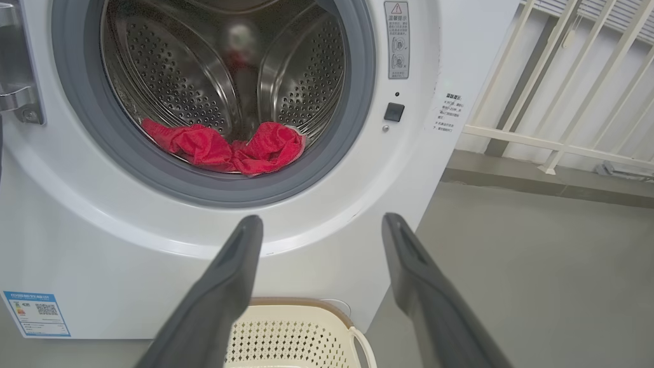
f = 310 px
Based on this photo, what's the distance between the door hinge at column 4, row 46 and point column 495, row 110?
=> 168.7 cm.
I need to know which of point column 324, row 367 and the door hinge at column 4, row 46 is farther from the camera.
=> Point column 324, row 367.
Guess how far point column 495, row 110 is from the lens.
=> 151.8 cm.
